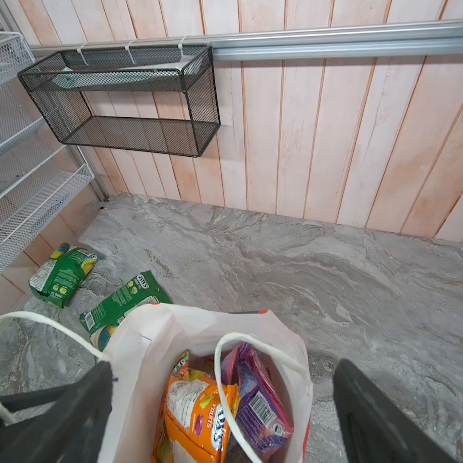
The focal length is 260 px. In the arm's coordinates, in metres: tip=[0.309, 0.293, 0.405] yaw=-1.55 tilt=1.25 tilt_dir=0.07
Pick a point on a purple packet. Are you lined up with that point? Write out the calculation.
Purple packet: at (261, 418)
Going straight down, the gripper lands at: (256, 453)
Offset right in the image ≈ 0.009 m
Offset up in the image ≈ 0.025 m
Image right, in the arm's axes = (cos(yaw), sin(yaw)) = (cos(-1.55), sin(-1.55)) = (0.021, -1.000)
Image up, in the arm's axes = (-sin(yaw), cos(yaw)) = (1.000, 0.021)
Move = offset right * image right + offset up * image up = 0.009 * (0.021, -1.000) + 0.025 * (1.000, 0.021) = (0.025, -0.008) m
New position = tip + move = (0.309, 0.293) + (0.025, -0.008) = (0.334, 0.285) m
Distance to move = sqrt(0.025^2 + (-0.008)^2) = 0.026 m
Lined up (within 0.02 m)? 0.026 >= 0.02, so no
